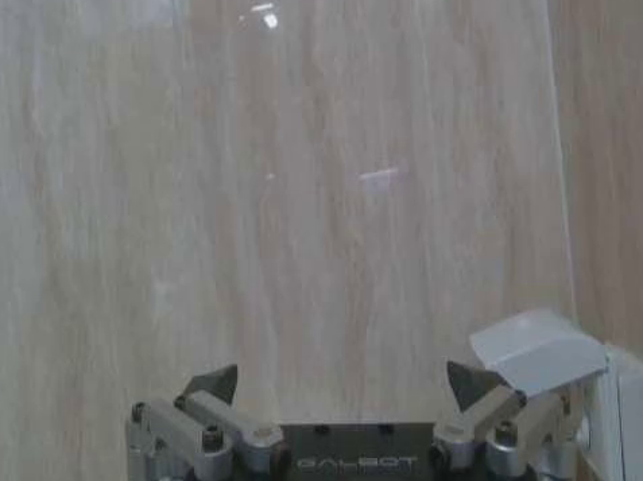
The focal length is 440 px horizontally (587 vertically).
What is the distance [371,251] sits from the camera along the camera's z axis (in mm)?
467

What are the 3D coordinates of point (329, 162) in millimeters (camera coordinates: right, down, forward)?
(9, -63, 473)

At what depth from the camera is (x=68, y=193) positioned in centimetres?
50.7

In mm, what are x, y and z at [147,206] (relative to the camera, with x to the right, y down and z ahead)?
(-195, -29, 496)

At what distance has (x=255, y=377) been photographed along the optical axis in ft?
1.587

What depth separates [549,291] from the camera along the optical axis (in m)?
0.443

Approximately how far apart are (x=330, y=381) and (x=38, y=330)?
0.345m

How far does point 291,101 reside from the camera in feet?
1.563

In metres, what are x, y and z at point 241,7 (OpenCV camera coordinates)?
(-0.086, -0.192, 0.481)

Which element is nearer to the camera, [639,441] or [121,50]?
[639,441]

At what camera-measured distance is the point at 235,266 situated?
0.485 meters

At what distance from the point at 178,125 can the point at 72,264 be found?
0.175 metres

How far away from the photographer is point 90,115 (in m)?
0.502

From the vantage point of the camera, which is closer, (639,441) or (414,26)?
(639,441)

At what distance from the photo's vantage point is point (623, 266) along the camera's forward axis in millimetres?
373

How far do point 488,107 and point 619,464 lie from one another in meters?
0.269

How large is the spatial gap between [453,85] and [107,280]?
1.367 feet

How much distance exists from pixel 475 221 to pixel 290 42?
0.243 meters

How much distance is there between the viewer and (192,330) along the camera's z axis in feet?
1.615

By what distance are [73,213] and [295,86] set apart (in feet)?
0.914
